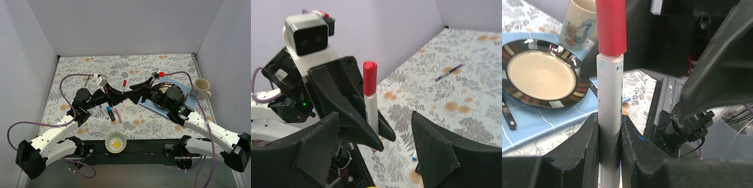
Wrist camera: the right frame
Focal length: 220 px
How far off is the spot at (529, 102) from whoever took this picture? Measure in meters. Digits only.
0.428
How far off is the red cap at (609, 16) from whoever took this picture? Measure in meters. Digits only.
0.087
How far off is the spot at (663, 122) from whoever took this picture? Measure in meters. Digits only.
0.627
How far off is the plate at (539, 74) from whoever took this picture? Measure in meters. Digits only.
0.513
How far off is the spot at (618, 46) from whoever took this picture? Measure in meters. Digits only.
0.094
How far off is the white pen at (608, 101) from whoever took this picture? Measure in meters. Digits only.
0.108
